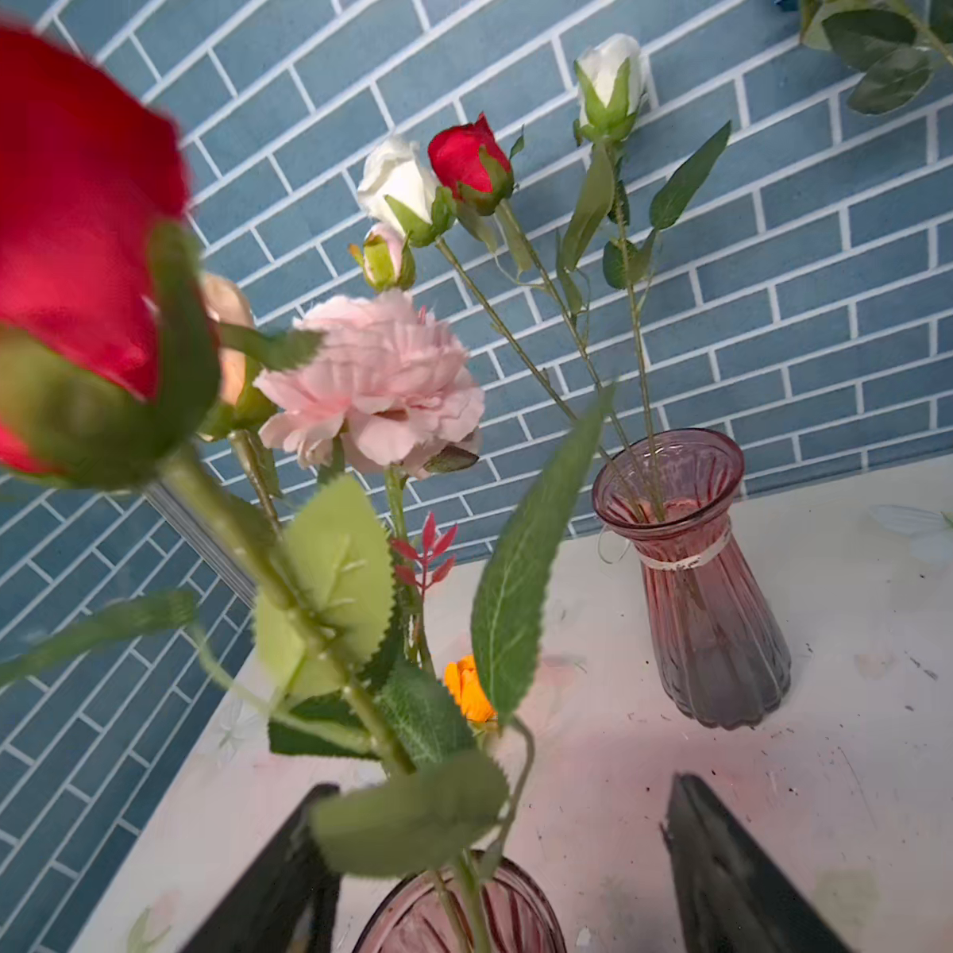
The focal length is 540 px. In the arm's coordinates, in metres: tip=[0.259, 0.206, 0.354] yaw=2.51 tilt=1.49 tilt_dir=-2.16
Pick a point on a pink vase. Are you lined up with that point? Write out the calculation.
Pink vase: at (408, 921)
Spot straight below the gripper: (492, 804)
Gap right in the picture ≈ -0.108 m
Gap up in the picture ≈ 0.051 m (as if seen from straight overhead; perspective puts the point's pixel below the landing spot)
Picture right, in the arm's axes = (cos(yaw), sin(yaw)) = (cos(2.51), sin(2.51)) = (-0.807, 0.590)
Picture up, in the arm's axes = (-sin(yaw), cos(yaw)) = (-0.590, -0.807)
Move = gap right × picture right + gap up × picture up = -0.108 × (-0.807, 0.590) + 0.051 × (-0.590, -0.807) = (0.057, -0.105) m
Target = tip + move = (0.259, 0.206) + (0.057, -0.105) = (0.316, 0.101) m
Distance to move = √(0.057² + (-0.105)²) = 0.119 m
Lined up (within 0.02 m)? 0.119 ≥ 0.02, so no
